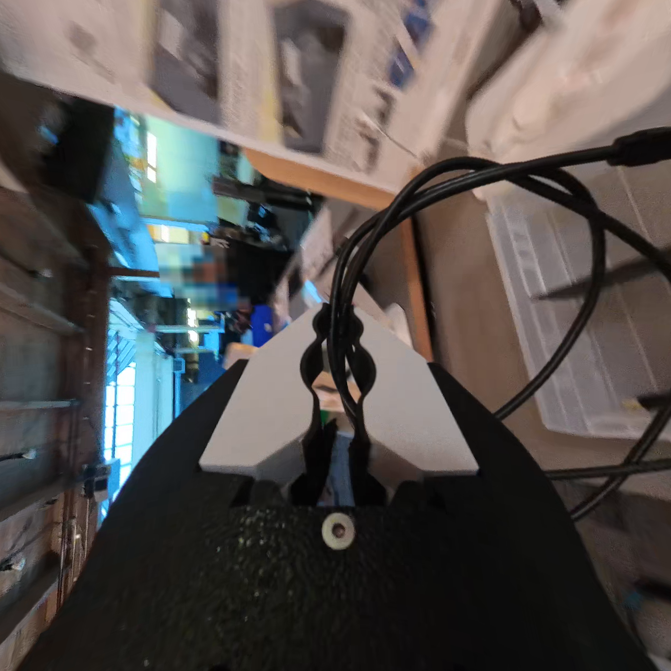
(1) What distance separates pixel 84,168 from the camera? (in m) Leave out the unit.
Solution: 0.444
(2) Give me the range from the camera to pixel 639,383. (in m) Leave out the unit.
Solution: 0.294
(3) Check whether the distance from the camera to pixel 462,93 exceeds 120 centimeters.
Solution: Nope.
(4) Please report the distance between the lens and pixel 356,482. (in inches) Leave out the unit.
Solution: 19.5
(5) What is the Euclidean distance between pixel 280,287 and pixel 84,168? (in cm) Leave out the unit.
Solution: 111.2
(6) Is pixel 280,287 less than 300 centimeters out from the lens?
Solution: Yep.
